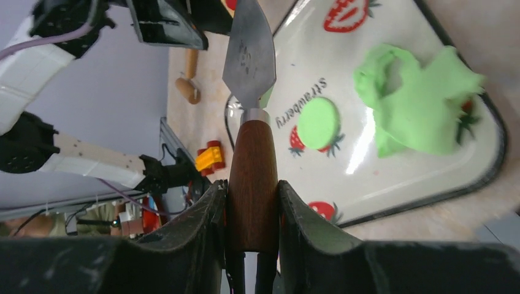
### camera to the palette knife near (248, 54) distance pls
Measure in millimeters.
Approximately 192 millimeters.

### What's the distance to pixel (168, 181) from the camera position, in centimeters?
The camera is 68.3 centimeters from pixel (168, 181).

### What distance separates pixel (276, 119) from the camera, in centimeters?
It's roughly 39.7 centimeters from the lens.

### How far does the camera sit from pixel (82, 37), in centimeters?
It's about 34.4 centimeters away.

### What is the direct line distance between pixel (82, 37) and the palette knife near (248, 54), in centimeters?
28.2 centimeters

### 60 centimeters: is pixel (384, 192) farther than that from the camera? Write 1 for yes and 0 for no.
0

